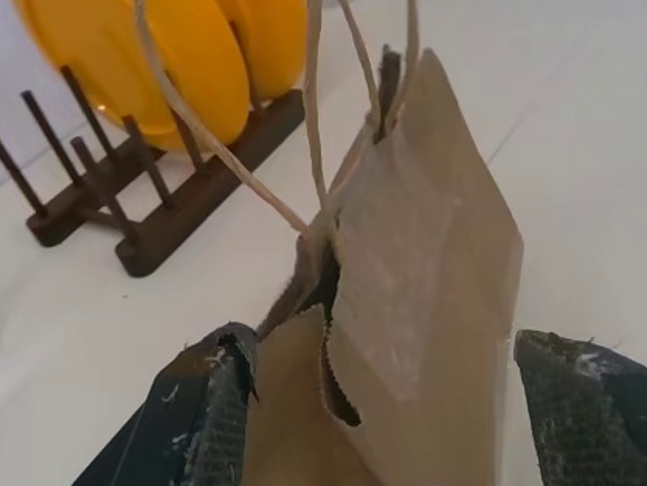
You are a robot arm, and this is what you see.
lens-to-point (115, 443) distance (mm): 72
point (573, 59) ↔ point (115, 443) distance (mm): 489
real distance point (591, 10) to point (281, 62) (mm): 283
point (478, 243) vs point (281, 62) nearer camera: point (478, 243)
